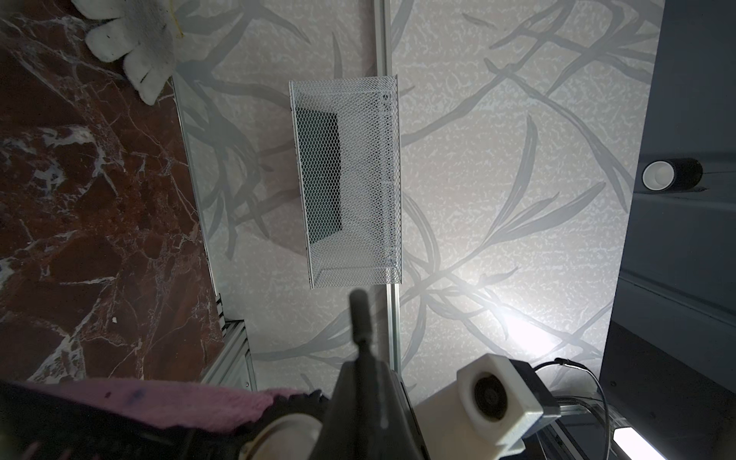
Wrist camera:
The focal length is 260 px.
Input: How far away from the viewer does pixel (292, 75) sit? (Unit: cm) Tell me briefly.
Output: That's 51.7 cm.
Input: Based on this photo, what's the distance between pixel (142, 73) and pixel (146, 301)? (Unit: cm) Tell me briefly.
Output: About 29.7 cm apart.
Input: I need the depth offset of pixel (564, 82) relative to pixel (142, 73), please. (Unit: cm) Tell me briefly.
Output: 18.0 cm more distance.
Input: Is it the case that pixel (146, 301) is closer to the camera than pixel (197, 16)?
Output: Yes.
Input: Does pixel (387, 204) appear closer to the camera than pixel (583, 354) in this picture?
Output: Yes.
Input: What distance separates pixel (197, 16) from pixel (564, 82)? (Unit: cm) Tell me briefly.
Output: They're about 74.2 cm apart.
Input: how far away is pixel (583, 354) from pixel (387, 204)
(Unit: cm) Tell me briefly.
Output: Looks like 66.1 cm.
